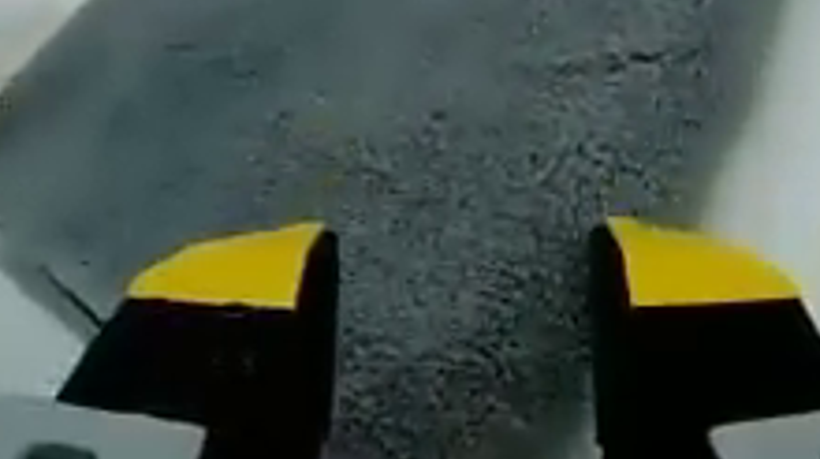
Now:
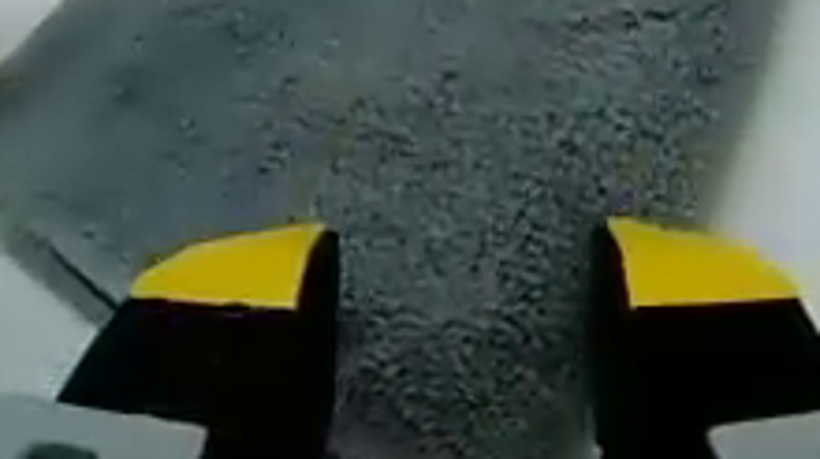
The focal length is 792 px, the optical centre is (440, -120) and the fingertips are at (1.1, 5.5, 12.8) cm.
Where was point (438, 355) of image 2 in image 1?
[413, 387]
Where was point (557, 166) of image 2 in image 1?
[537, 203]
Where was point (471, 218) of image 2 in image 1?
[454, 253]
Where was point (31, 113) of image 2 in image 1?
[29, 143]
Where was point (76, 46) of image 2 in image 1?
[71, 80]
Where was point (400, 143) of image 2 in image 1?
[389, 181]
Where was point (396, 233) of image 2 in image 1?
[381, 265]
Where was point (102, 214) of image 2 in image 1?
[99, 239]
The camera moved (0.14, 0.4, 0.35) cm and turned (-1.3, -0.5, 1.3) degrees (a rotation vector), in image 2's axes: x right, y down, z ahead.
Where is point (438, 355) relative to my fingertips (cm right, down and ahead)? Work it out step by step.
Same point in image 1: (413, 387)
Lens distortion: too large to triangulate
Depth by eye ≈ 11.6 cm
Right of the camera ≈ 0.0 cm
Down from the camera ≈ 8.0 cm
Offset = (right, down, depth) − fingertips = (0.0, 8.0, 11.6) − (1.1, 5.5, 12.8) = (-1.1, 2.5, -1.2) cm
Between the fingers? no
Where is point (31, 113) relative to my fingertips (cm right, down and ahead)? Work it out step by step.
Same point in image 1: (29, 143)
Lens distortion: too large to triangulate
Depth by eye ≈ 18.6 cm
Right of the camera ≈ -11.0 cm
Down from the camera ≈ 6.3 cm
Offset = (right, down, depth) − fingertips = (-11.0, 6.3, 18.6) − (1.1, 5.5, 12.8) = (-12.1, 0.8, 5.8) cm
Between the fingers? no
